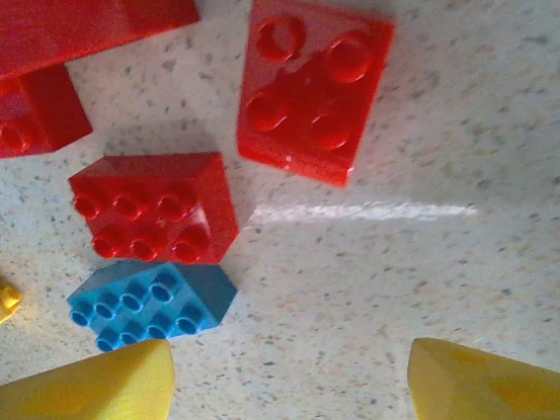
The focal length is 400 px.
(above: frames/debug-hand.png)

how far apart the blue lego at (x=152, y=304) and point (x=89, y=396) about 82 mm
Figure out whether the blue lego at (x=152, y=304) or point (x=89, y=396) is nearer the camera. point (x=89, y=396)
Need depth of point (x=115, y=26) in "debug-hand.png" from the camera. about 84 mm
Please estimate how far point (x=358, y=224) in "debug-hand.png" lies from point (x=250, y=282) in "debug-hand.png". about 52 mm
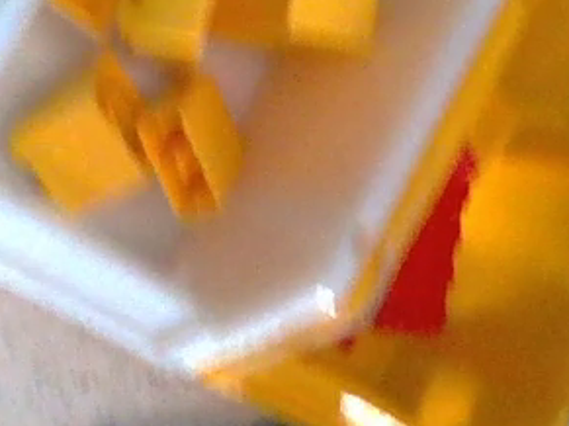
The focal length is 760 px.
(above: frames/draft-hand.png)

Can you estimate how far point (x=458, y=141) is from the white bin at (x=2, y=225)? about 127 mm
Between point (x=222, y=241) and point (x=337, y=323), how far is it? about 50 mm
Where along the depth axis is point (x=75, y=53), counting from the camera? about 230 mm
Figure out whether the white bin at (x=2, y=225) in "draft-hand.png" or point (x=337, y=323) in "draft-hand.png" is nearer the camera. the white bin at (x=2, y=225) in "draft-hand.png"
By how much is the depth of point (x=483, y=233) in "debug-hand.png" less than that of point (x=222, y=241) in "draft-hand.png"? 125 mm
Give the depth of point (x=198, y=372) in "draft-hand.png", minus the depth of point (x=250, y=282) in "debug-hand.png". 79 mm
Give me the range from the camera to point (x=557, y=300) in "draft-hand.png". about 301 mm
